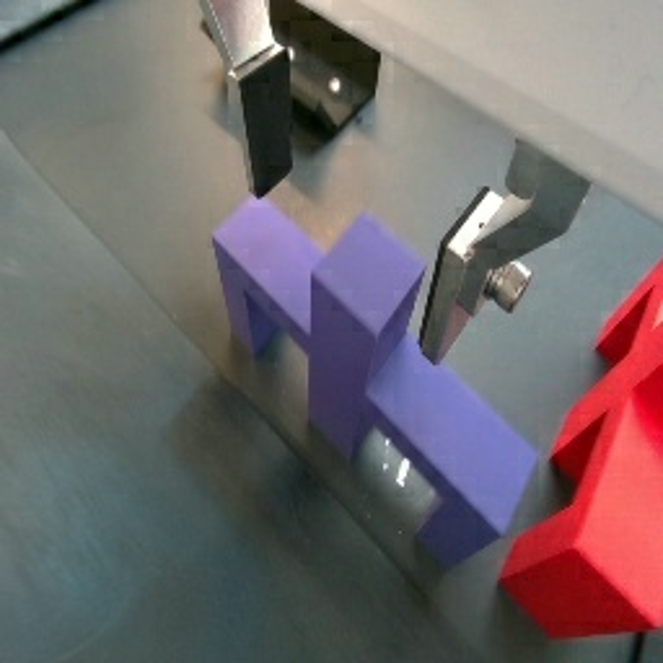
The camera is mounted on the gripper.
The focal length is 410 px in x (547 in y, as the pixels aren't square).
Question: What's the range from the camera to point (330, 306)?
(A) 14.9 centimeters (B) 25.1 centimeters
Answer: A

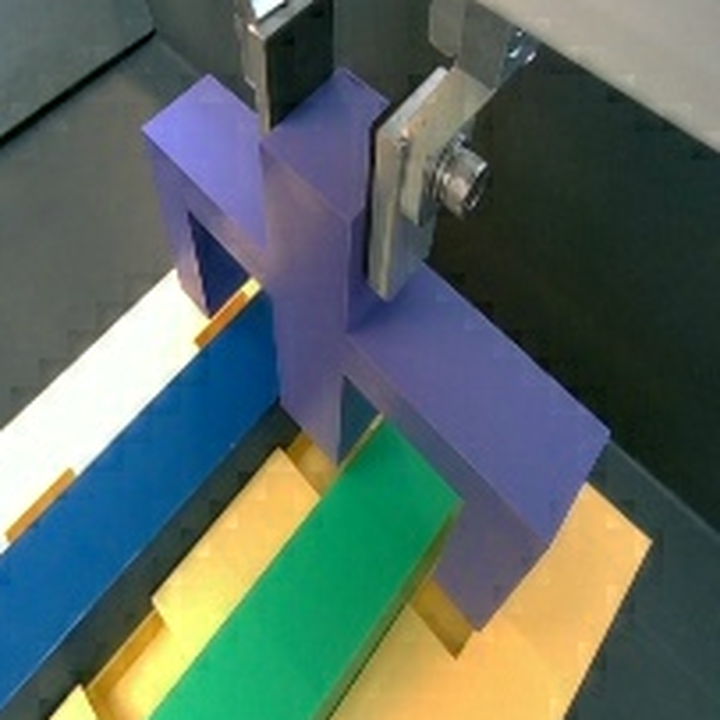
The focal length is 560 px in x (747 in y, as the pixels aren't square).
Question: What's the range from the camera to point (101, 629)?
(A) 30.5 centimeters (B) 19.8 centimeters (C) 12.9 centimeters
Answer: B

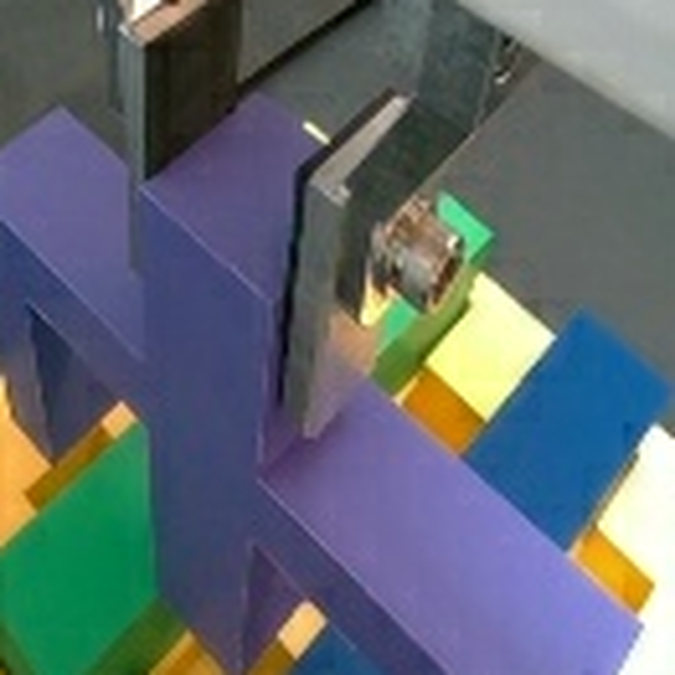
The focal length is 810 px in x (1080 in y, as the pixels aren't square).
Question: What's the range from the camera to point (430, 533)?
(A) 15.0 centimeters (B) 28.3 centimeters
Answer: A

